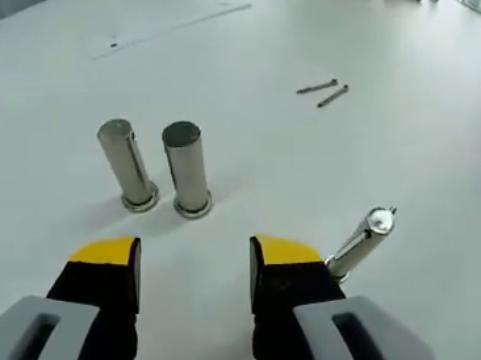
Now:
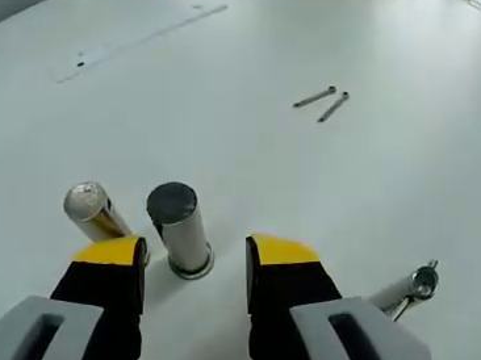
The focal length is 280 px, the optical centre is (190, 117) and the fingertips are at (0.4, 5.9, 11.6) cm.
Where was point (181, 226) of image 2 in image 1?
[185, 153]
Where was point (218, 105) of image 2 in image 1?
[232, 88]
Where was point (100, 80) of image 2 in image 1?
[127, 62]
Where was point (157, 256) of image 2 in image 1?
[165, 198]
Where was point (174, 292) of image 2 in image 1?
[175, 229]
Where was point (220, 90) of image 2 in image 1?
[235, 75]
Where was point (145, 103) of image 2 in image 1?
[168, 80]
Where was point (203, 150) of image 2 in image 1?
[213, 120]
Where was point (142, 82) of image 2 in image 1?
[167, 64]
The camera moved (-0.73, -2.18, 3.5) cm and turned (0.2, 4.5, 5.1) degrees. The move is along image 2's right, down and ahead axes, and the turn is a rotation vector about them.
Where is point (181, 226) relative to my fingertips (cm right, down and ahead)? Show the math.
In image 1: (185, 153)
Lens distortion: small
Corrected for the turn = (185, 153) rotated by (-0.2, -4.5, -5.1) degrees = (166, 155)
Disparity in y = 155 − 226 = -71 px
Pixels from centre = 155 − 117 = 38 px
Depth = (focal length × move down − pixels from centre × move ahead) / disparity = (280 × (-2.18) − 38 × 3.5) / (-71) = (-610.4 − 133) / (-71) = -743.4 / (-71) = 10.5 cm
Right of the camera ≈ -0.4 cm
Down from the camera ≈ 4.3 cm
From the fingertips = (right, down, depth) − fingertips = (-0.4, 4.3, 10.5) − (0.4, 5.9, 11.6) = (-0.8, -1.6, -1.1) cm
If I closed now, would that point be between the fingertips? maybe
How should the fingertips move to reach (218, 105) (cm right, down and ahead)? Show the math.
In image 1: (232, 88)
Lens distortion: too large to triangulate
Estimated depth ≈ 24.3 cm
Right of the camera = (x − centre x) × depth / focal length = (218 − 190) × 24.3 / 280 = 2.4 cm
Down from the camera = (y − centre y) × depth / focal length = (105 − 117) × 24.3 / 280 = -1.0 cm
From the fingertips = (right, down, depth) − fingertips = (2.4, -1.0, 24.3) − (0.4, 5.9, 11.6) = (2.0, -6.9, 12.7) cm
If I closed now, would that point be between the fingertips? no
